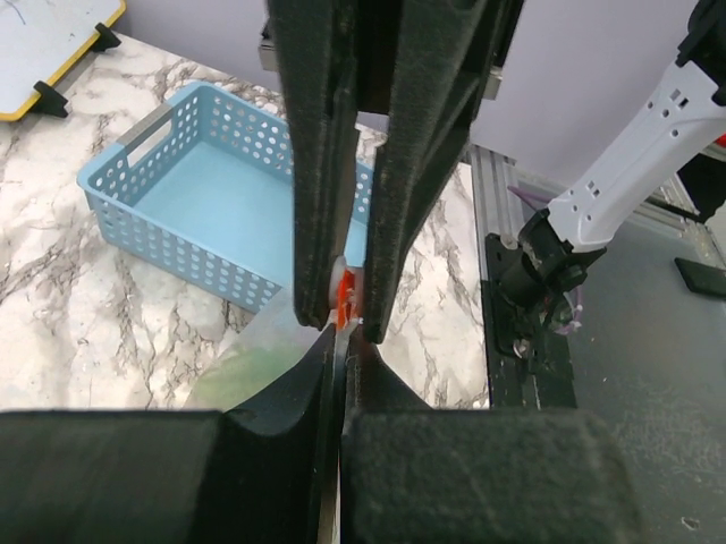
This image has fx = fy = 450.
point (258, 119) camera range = 20.5 in.
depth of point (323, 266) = 4.2 in.
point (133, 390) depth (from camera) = 15.0 in.
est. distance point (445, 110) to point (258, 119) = 17.8 in.
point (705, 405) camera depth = 24.8 in.
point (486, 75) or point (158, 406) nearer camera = Point (486, 75).
